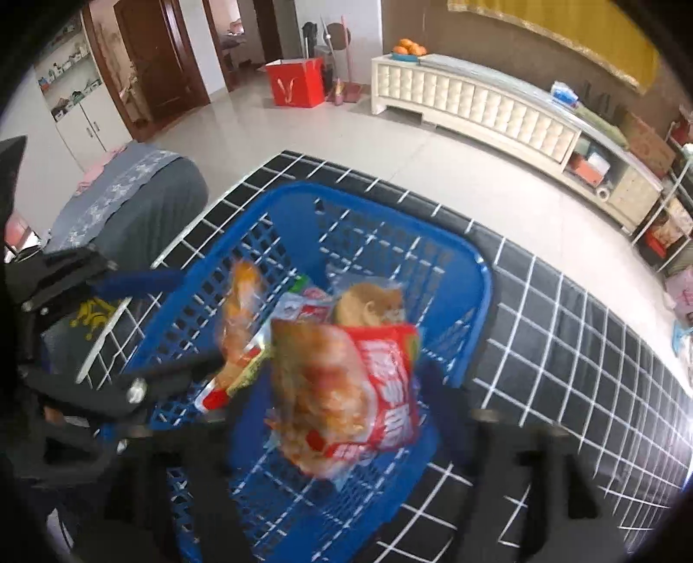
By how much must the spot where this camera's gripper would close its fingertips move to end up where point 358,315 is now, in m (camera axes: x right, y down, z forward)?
(0.006, -0.021, 0.063)

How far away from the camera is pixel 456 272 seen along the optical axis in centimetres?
16.6

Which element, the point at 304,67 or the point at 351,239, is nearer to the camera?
the point at 351,239

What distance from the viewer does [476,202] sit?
0.952 metres

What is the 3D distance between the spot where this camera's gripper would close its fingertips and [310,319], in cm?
8.9

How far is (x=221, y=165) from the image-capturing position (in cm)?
122.1

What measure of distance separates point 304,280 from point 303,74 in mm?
1666

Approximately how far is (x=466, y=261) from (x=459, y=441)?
0.380 ft

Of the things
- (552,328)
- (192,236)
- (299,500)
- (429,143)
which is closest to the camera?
(299,500)

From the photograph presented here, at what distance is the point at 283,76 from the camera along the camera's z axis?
49.93 inches

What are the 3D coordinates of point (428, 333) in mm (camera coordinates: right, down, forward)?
(69, 34, 223)

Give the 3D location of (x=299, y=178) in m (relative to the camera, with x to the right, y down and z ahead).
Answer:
(-0.079, -0.185, 0.391)

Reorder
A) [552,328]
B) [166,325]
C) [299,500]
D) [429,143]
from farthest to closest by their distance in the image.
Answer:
[429,143], [552,328], [299,500], [166,325]

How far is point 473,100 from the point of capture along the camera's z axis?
3.115 ft

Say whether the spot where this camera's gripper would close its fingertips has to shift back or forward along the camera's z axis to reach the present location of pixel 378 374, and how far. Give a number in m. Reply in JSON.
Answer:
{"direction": "back", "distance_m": 0.021}

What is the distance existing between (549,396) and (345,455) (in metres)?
0.253

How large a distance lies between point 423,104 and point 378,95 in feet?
0.922

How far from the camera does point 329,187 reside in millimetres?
183

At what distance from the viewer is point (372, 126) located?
4.165 feet

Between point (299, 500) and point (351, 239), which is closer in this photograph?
point (299, 500)

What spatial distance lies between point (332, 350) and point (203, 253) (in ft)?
1.024

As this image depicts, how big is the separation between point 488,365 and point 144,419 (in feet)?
0.918

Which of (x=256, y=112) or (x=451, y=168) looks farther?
(x=256, y=112)

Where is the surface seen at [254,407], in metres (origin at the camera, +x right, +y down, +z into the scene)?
(-0.034, 0.041, 0.086)

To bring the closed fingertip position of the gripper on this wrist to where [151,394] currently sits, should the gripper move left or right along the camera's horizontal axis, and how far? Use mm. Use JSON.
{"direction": "left", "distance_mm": 81}

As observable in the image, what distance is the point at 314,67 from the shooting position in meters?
1.218

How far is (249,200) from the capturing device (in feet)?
1.233
